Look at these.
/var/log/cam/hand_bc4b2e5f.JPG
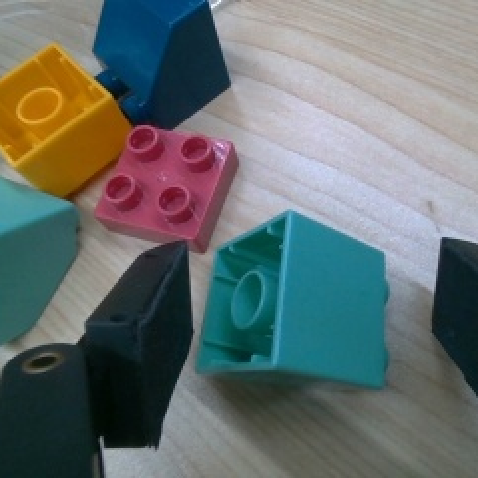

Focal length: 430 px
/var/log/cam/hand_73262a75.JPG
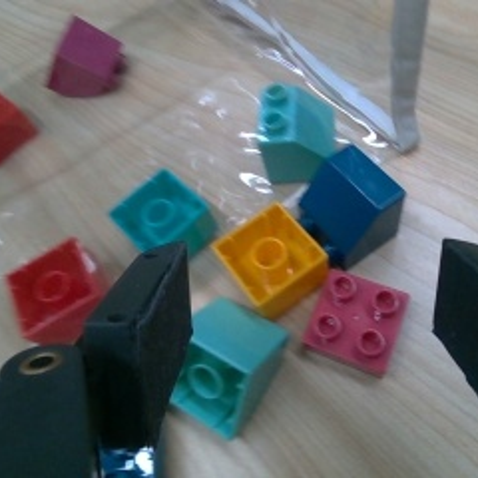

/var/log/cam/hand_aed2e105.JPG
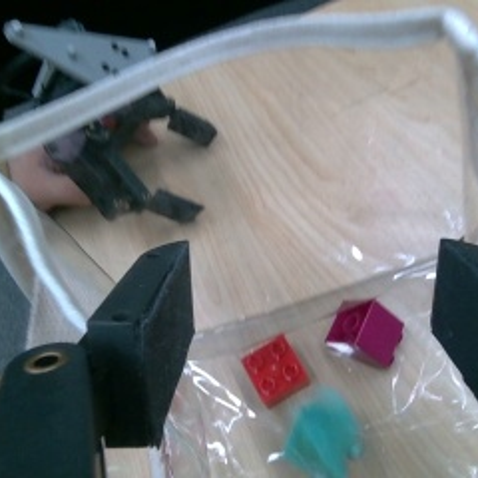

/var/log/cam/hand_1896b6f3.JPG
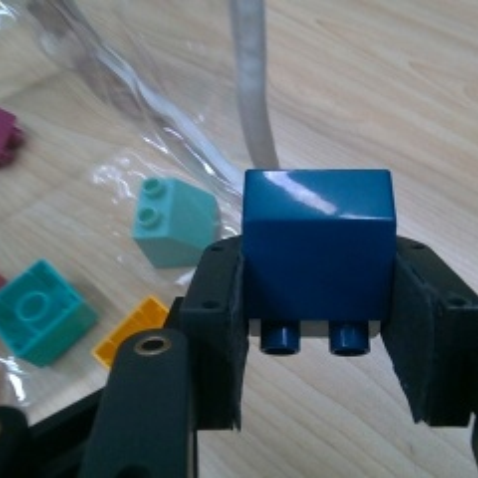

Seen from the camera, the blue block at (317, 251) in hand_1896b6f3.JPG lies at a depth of 91 mm.
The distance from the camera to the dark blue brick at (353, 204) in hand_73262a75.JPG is 160 mm.
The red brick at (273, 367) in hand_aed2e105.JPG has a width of 31 mm.
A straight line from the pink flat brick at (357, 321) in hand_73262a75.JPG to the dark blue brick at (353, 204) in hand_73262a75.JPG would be 43 mm long.
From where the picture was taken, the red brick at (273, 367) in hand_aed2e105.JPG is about 264 mm away.
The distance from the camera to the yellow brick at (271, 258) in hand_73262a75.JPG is 166 mm.
